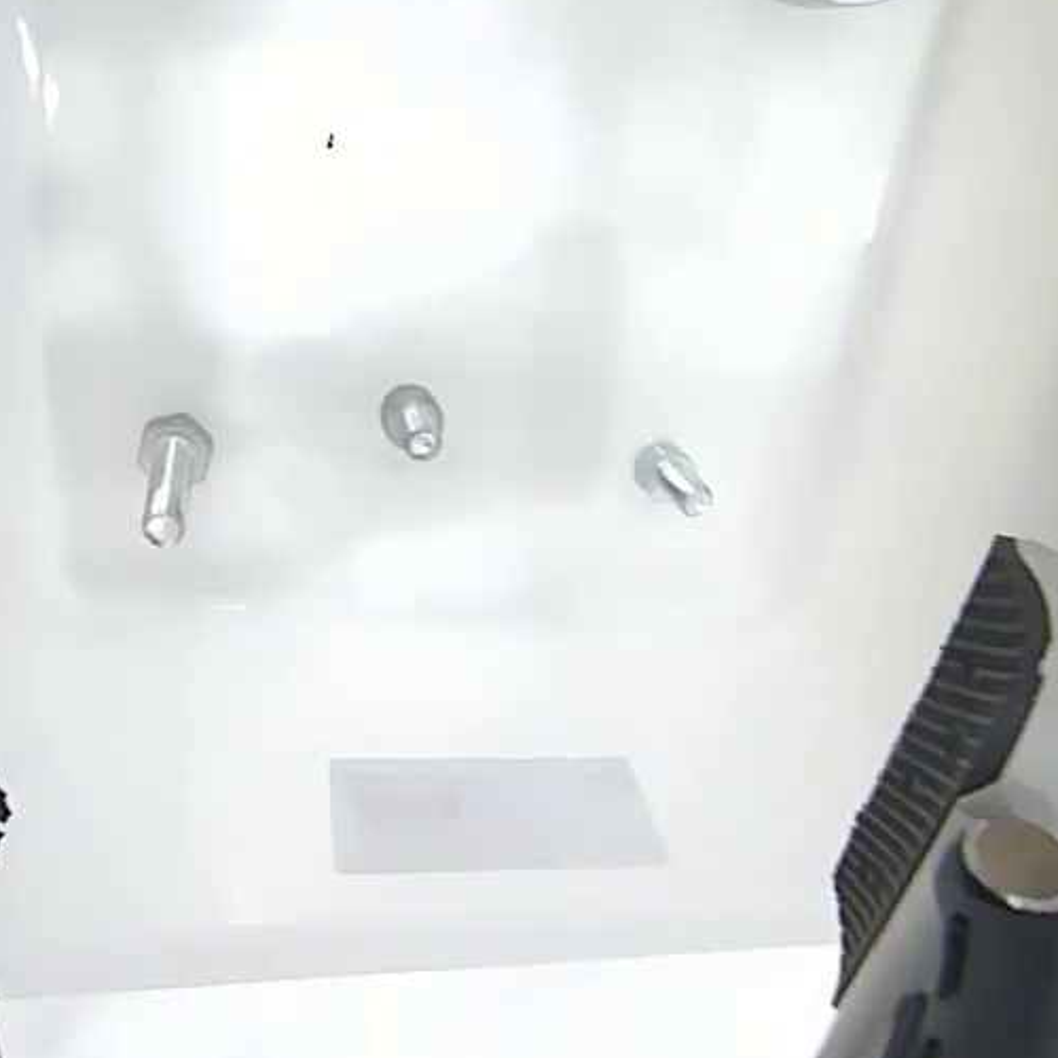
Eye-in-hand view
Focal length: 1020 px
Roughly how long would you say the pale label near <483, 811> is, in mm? Around 61 mm
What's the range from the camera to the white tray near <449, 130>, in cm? Around 19 cm
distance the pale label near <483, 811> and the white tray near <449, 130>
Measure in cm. Around 13 cm
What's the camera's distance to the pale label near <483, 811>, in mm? Around 188 mm
